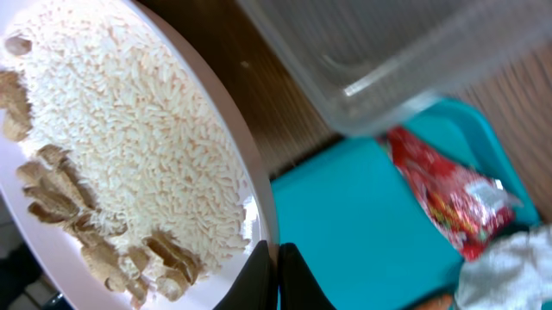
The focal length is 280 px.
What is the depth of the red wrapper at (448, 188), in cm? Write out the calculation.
True size ≈ 13.1 cm
Edges: (389, 132), (495, 232)
Apparent size = √((495 - 389)² + (232 - 132)²) = 146 px
Depth = focal length × true size / apparent size = 280 × 13.1 / 146 = 25.1 cm
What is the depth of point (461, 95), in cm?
22.7
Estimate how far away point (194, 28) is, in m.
0.241
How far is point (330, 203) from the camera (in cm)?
26.8
